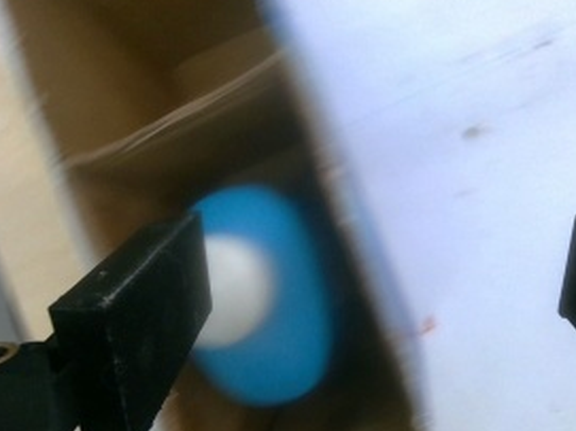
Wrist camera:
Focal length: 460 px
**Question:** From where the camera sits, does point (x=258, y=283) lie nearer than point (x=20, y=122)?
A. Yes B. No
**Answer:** A. Yes

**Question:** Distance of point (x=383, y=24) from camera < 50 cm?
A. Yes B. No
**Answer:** A. Yes

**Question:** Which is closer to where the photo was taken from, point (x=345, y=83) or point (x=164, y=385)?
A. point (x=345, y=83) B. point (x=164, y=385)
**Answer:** B. point (x=164, y=385)

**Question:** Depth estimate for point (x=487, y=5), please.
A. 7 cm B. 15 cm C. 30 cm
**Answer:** C. 30 cm

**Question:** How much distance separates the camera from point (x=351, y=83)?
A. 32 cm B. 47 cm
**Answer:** A. 32 cm

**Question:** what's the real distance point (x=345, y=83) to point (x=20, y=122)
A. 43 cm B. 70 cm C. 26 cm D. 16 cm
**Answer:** C. 26 cm

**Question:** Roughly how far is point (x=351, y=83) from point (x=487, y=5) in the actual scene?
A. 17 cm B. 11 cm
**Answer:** B. 11 cm

